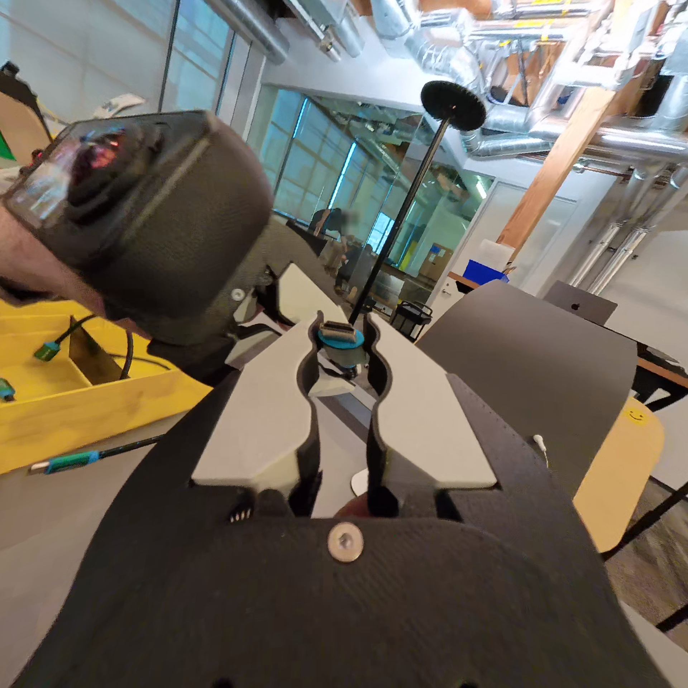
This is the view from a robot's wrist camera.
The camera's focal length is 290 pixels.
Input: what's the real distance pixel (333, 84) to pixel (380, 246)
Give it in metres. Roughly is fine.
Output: 2.09 m.
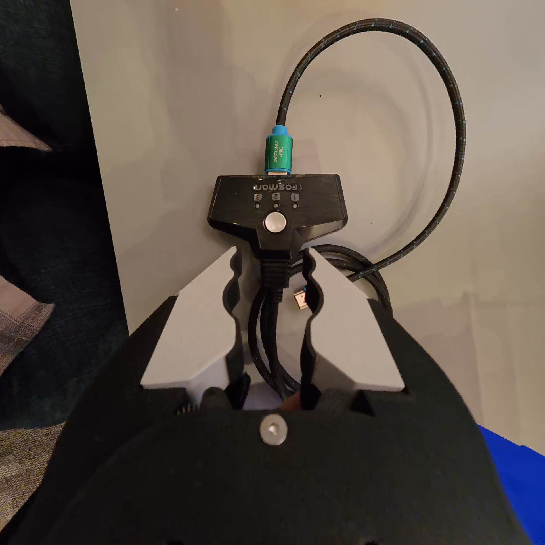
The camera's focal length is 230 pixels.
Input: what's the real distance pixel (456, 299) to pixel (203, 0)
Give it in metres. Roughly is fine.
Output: 0.34 m.
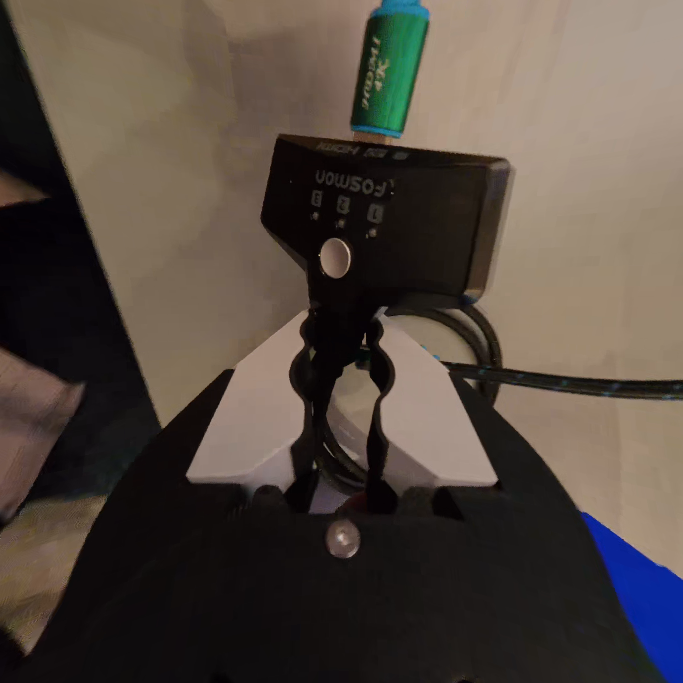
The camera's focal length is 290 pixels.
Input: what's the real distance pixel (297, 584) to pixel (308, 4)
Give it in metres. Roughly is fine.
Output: 0.24 m.
